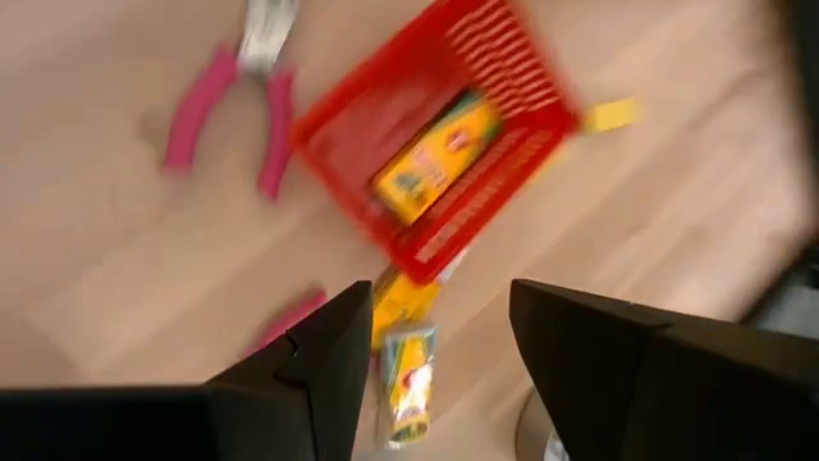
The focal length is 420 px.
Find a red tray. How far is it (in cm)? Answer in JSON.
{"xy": [465, 49], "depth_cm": 26.5}
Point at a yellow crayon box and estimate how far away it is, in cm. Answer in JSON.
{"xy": [419, 174], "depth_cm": 26.4}
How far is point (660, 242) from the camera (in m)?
0.391
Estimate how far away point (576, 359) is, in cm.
7.5
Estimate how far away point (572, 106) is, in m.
0.262
